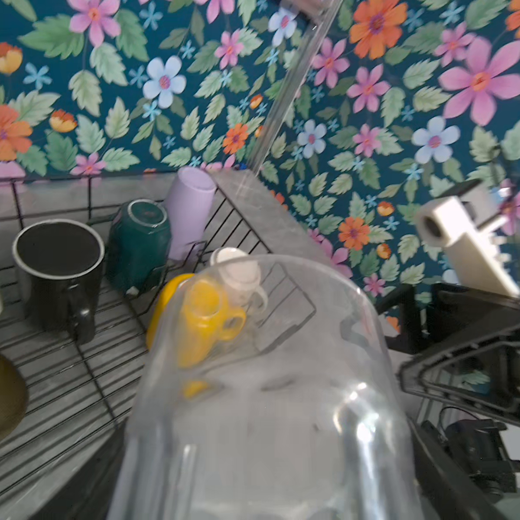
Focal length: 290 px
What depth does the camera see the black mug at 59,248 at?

Its depth is about 0.31m.

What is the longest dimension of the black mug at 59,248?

It comes to about 0.12m.

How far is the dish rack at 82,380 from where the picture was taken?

The camera is 0.35m from the dish rack at 82,380.

